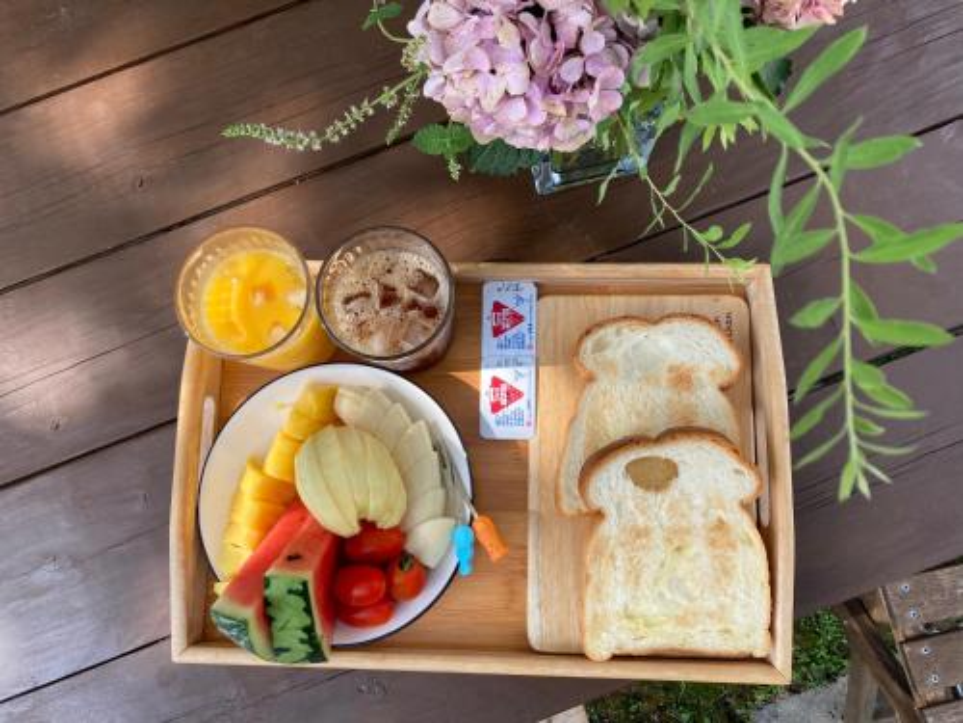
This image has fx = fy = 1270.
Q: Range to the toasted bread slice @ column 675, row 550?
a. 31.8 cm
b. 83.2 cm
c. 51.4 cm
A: b. 83.2 cm
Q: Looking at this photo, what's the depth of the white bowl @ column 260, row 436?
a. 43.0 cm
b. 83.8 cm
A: b. 83.8 cm
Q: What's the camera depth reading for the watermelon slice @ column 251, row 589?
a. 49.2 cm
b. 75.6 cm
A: b. 75.6 cm
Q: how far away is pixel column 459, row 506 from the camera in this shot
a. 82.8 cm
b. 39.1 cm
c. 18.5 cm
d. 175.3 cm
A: a. 82.8 cm
